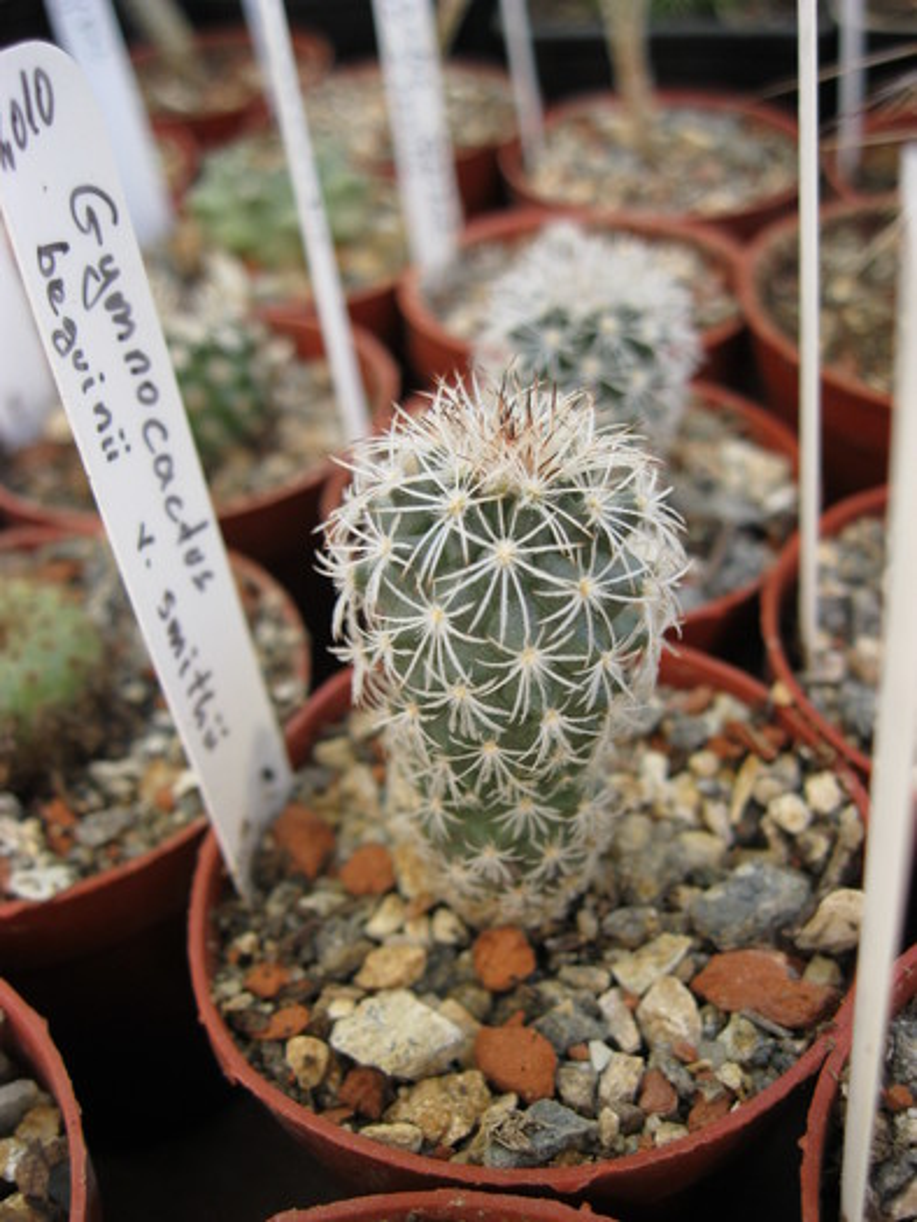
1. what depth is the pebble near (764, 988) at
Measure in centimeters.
18.1 centimeters from the camera.
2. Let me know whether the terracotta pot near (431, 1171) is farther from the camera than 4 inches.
yes
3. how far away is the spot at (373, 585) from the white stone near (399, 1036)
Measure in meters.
0.046 meters or so.
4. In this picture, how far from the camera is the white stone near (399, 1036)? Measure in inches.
The camera is 7.1 inches from the white stone near (399, 1036).
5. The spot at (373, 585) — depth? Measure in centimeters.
The depth is 16.3 centimeters.
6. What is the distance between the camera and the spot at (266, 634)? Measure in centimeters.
It's roughly 22.8 centimeters from the lens.
